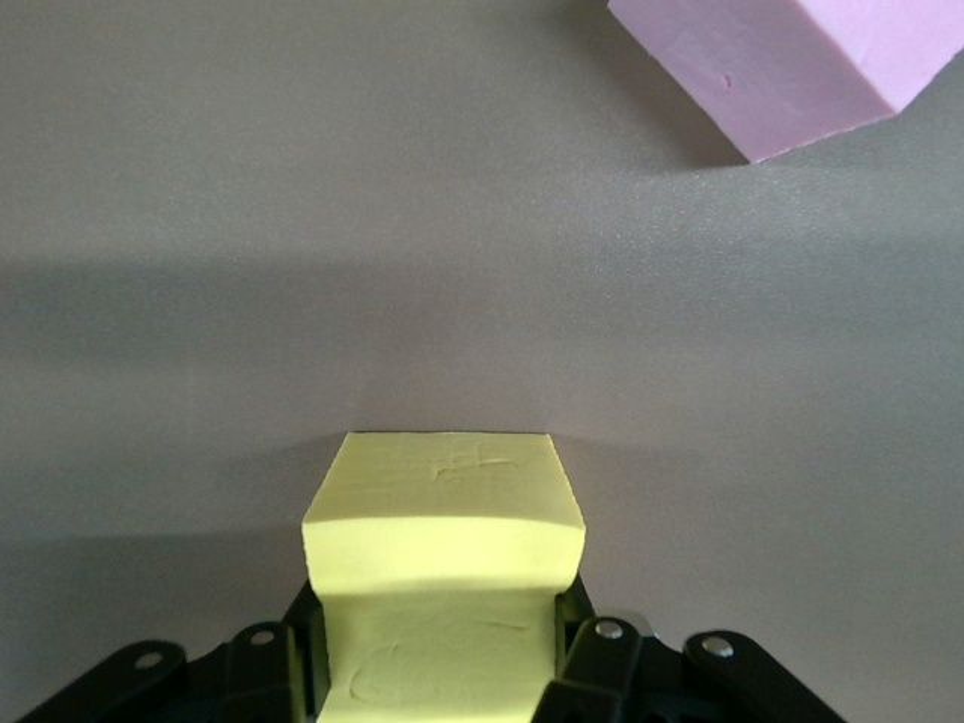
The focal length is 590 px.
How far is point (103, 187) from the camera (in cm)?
16.5
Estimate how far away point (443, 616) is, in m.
0.127
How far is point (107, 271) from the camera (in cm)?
16.9
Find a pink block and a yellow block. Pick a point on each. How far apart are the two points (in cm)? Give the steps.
Pink block: at (788, 74), depth ≈ 12.6 cm
Yellow block: at (443, 538), depth ≈ 12.5 cm
Offset in the image plane ≈ 12.6 cm
Depth offset = 12.6 − 12.5 = 0.1 cm
Total distance = √(offset in the image plane² + depth offset²) = √(12.6² + 0.1²) = 12.6 cm
